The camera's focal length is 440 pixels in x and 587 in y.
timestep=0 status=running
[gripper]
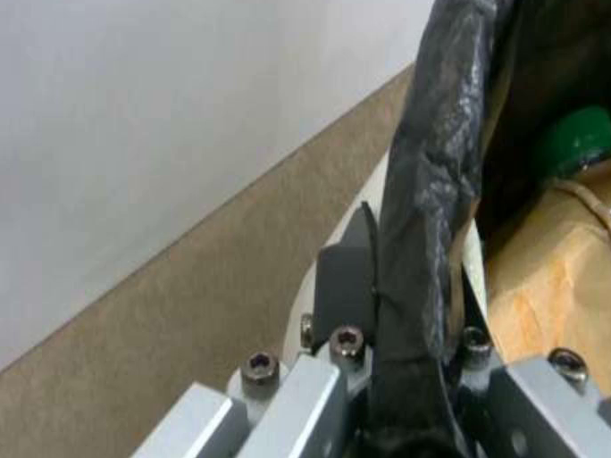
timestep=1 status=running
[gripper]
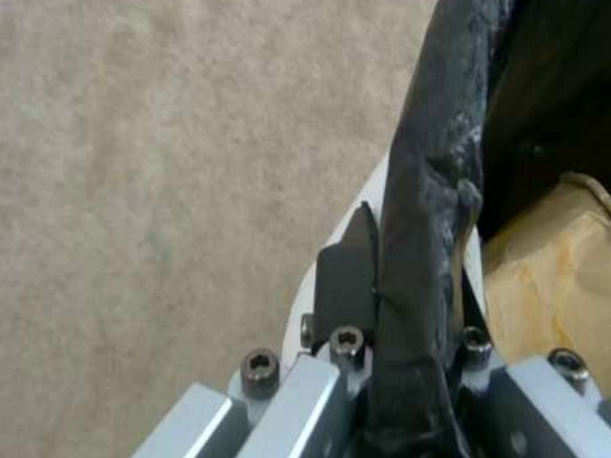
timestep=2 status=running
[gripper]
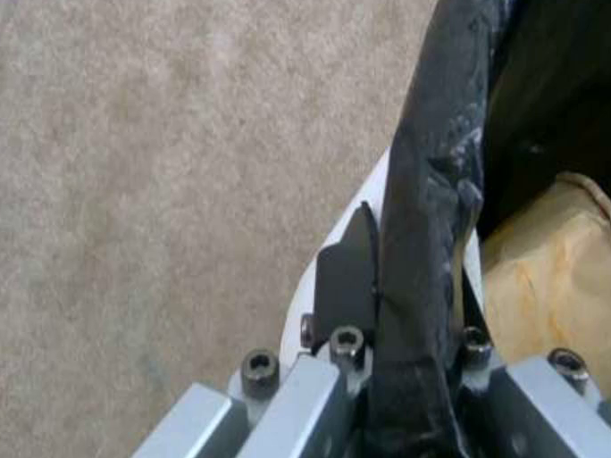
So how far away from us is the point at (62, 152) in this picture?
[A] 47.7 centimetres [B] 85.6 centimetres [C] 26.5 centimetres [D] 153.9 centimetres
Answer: [A] 47.7 centimetres
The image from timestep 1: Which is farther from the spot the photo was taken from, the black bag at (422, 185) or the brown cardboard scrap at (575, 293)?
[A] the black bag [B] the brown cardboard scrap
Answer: [B] the brown cardboard scrap
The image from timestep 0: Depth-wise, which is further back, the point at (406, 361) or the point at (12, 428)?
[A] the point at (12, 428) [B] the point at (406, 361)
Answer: [A] the point at (12, 428)
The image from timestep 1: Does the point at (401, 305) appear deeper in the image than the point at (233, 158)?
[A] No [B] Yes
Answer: [A] No
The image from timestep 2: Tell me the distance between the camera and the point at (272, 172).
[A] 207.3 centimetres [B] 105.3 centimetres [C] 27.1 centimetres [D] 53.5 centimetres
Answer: [D] 53.5 centimetres
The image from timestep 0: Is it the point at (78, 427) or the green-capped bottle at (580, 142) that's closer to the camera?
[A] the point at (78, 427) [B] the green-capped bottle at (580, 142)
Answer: [B] the green-capped bottle at (580, 142)
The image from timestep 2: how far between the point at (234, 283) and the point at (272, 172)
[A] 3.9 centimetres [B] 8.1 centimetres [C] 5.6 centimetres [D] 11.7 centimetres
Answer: [D] 11.7 centimetres
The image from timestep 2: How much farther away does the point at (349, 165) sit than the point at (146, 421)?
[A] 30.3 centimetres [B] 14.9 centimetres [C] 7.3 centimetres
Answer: [B] 14.9 centimetres
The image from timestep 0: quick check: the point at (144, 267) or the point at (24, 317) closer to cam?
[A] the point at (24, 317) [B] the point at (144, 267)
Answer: [A] the point at (24, 317)
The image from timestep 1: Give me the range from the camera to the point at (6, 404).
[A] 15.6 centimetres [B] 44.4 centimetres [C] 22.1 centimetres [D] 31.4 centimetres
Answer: [B] 44.4 centimetres
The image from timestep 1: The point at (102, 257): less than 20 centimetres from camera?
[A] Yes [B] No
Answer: [B] No
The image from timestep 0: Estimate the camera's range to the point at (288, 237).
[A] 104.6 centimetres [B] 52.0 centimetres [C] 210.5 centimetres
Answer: [B] 52.0 centimetres
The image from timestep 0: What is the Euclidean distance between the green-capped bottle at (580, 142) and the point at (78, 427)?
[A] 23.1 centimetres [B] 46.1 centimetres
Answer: [B] 46.1 centimetres
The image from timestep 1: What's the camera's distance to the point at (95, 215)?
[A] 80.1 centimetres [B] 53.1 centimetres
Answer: [B] 53.1 centimetres
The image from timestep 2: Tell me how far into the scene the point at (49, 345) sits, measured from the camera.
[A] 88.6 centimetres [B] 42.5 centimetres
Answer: [B] 42.5 centimetres
